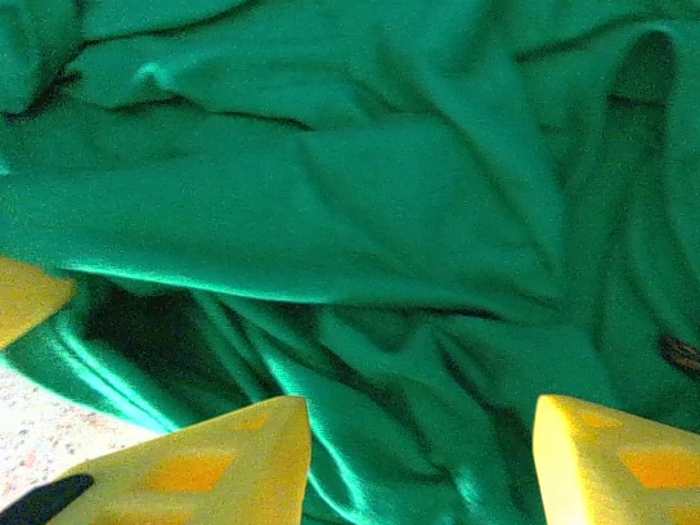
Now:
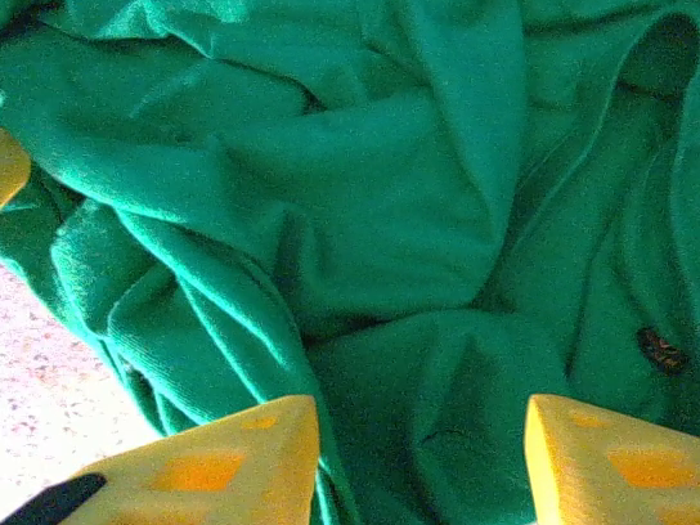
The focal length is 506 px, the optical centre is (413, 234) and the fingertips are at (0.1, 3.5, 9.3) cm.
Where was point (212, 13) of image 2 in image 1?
[214, 69]
